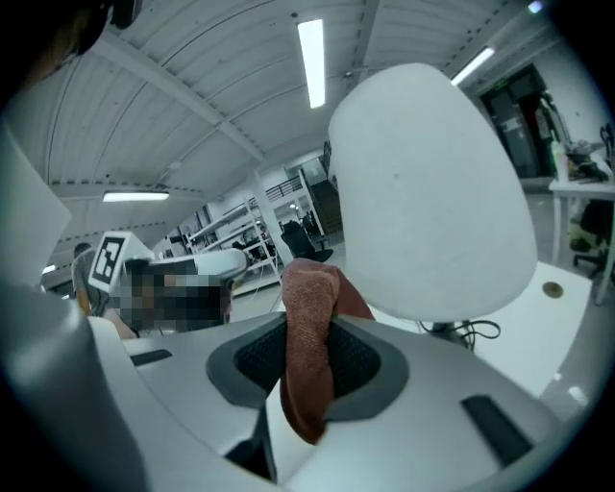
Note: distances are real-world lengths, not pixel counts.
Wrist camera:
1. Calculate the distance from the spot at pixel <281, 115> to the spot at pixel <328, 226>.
3.70 m
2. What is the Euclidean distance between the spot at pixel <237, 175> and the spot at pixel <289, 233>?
2.05 m
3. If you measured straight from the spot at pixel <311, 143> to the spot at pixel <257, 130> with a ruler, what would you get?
1.22 m
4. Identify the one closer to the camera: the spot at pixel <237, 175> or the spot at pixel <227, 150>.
The spot at pixel <227, 150>
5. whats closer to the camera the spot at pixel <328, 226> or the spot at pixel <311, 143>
The spot at pixel <311, 143>
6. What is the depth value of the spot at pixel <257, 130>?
2.08 m
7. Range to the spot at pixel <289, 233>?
2.43 m
